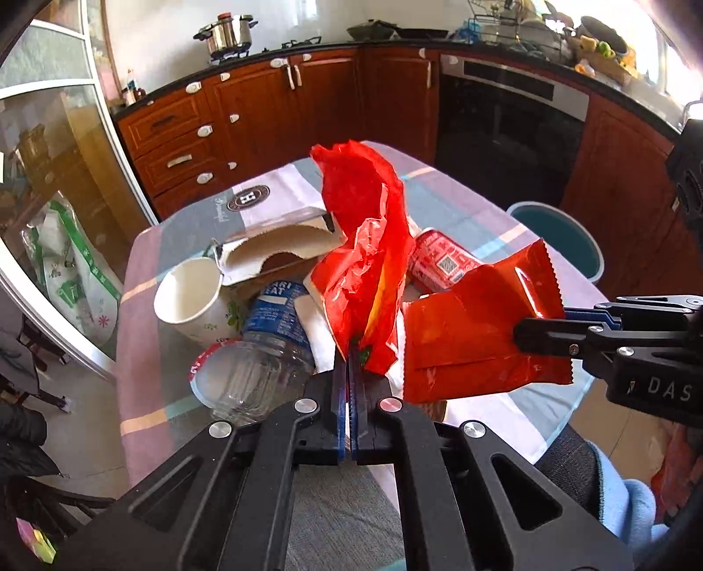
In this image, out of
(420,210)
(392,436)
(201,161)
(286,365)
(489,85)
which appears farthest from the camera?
(201,161)

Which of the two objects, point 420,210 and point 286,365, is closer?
point 286,365

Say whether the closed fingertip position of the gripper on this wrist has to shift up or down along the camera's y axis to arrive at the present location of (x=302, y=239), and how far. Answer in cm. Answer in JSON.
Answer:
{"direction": "up", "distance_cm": 6.9}

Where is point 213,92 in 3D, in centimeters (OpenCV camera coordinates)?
(-56.3, -83.6, 85.1)

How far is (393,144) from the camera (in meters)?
1.282

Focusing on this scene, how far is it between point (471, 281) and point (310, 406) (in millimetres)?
112

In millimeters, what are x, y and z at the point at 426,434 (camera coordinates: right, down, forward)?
(23, 40, 63)

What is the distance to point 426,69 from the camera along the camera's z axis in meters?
0.775

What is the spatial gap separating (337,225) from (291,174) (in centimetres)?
34.1

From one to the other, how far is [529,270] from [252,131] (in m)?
1.306

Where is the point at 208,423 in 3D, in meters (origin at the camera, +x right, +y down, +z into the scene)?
(-0.122, 0.124, 0.198)

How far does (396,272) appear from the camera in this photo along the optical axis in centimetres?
10.6

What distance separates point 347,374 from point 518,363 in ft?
0.314

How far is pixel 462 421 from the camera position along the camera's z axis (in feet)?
0.600

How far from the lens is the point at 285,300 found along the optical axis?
19.1 centimetres

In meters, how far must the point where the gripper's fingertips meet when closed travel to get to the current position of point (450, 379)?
0.062

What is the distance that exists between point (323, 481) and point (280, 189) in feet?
1.440

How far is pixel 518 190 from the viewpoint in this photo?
76.9 centimetres

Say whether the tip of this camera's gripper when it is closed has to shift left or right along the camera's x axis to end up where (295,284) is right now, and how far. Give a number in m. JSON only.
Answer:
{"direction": "left", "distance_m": 0.036}

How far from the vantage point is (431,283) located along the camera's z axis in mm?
230

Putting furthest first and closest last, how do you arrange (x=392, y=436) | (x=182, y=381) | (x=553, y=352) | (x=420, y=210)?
(x=420, y=210), (x=182, y=381), (x=553, y=352), (x=392, y=436)

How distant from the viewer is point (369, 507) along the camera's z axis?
14.8 centimetres

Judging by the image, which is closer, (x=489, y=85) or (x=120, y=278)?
(x=489, y=85)

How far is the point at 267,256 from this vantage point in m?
0.192

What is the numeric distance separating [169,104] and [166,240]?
901 mm

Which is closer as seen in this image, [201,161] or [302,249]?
[302,249]

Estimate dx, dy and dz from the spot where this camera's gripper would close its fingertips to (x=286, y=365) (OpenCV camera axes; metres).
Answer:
(-0.037, 0.018, 0.041)
